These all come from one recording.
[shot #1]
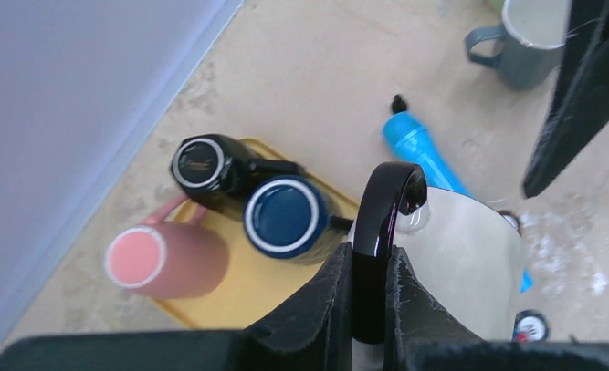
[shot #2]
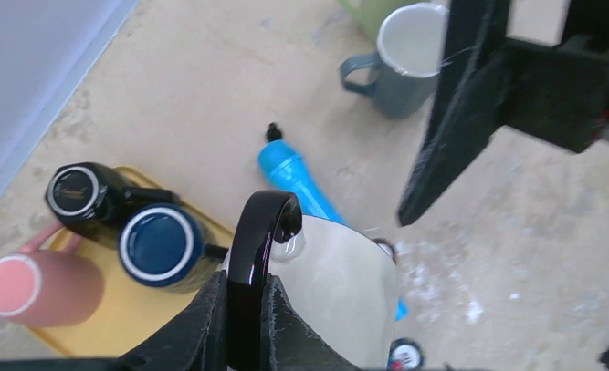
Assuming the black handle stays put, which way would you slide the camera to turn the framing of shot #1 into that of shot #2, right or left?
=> right
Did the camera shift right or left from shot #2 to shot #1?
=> left
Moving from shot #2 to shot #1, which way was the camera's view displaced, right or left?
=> left
